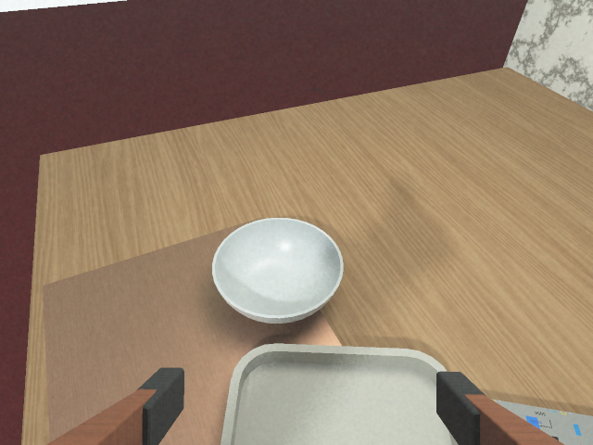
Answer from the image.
| straight-line distance point (83, 172) to the bowl at (277, 270) (centimeters) | 36 |
| straight-line distance point (396, 232) to point (182, 112) (centimeters) | 207 |
| straight-line distance point (578, 255) to point (255, 301) (centimeters) | 41 |
| straight-line distance point (138, 132) to point (591, 248) (centimeters) | 213 |
